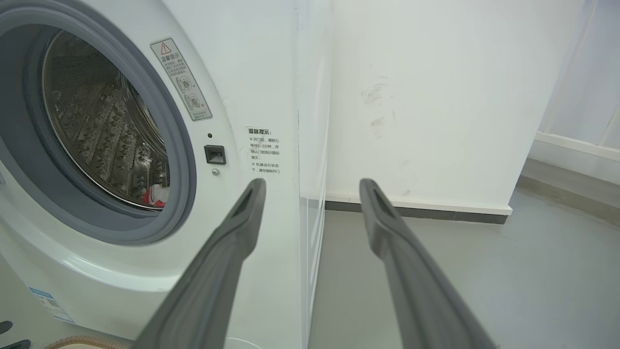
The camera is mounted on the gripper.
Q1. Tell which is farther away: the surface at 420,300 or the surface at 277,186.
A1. the surface at 277,186

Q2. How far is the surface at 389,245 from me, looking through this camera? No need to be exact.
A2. approx. 8 cm

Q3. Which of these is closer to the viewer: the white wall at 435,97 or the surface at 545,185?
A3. the white wall at 435,97

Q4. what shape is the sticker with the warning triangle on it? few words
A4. long, narrow rectangle

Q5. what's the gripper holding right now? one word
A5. Nothing

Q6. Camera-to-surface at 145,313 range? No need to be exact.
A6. approx. 43 cm

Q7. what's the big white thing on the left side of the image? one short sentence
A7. It's a front-loading washing machine.

